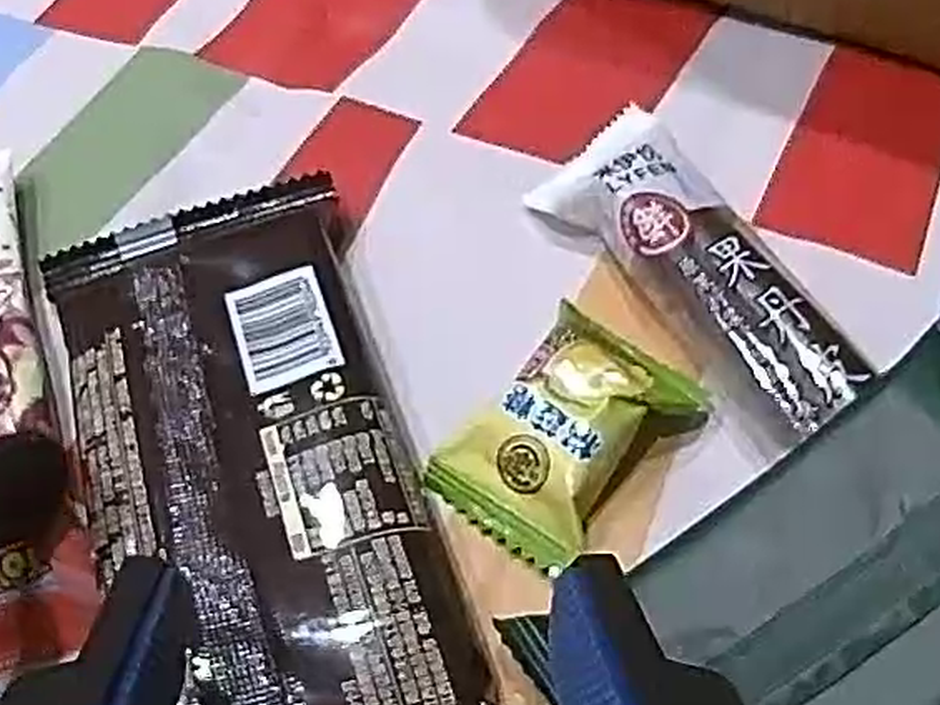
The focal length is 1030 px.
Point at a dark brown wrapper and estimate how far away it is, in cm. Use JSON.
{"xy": [288, 493], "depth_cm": 15.9}
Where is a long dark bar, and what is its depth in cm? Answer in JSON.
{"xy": [721, 293], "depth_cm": 17.0}
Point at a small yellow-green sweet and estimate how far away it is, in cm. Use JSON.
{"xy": [563, 434], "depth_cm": 16.0}
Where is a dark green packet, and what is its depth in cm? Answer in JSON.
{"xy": [904, 542], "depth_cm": 12.6}
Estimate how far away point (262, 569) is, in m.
0.152
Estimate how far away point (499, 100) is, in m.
0.230
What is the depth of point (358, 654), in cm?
14.3
